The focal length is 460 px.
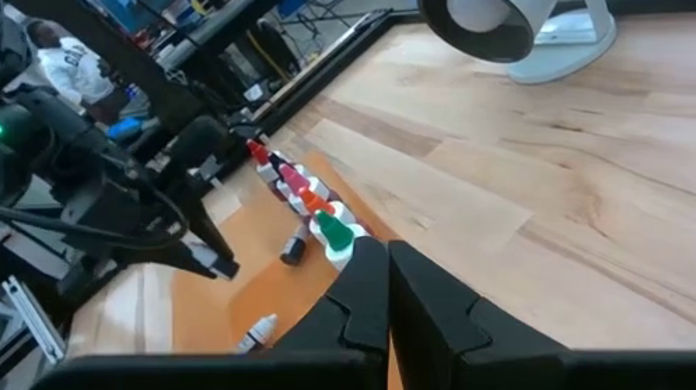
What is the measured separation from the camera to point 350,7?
178.07 inches

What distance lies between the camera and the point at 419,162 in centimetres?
45.4

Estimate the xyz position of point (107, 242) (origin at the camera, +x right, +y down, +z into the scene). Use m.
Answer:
(-0.169, 0.033, 0.318)

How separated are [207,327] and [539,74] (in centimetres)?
41.0

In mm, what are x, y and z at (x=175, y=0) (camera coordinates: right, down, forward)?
(-454, -513, 1172)

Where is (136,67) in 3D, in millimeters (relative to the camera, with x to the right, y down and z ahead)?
(-282, -170, 596)

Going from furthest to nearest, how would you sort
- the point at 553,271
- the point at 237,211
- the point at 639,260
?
1. the point at 237,211
2. the point at 553,271
3. the point at 639,260

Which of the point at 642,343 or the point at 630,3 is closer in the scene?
the point at 642,343

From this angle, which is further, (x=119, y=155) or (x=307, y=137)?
(x=307, y=137)

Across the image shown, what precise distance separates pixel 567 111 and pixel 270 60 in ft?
5.897

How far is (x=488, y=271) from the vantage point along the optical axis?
1.033ft

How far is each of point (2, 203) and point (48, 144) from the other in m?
0.064

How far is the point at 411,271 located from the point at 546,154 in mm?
310

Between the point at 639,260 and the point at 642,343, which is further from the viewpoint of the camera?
the point at 639,260

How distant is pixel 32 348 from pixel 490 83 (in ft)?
2.560

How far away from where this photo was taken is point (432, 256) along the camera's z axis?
356mm

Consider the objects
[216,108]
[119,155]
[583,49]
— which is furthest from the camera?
[216,108]

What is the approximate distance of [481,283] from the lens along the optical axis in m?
0.313

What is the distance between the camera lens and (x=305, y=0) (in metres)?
4.837

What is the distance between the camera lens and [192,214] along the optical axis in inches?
14.79

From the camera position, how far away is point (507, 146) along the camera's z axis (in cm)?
39.2

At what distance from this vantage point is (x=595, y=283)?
265 mm

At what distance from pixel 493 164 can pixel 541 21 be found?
12.1cm
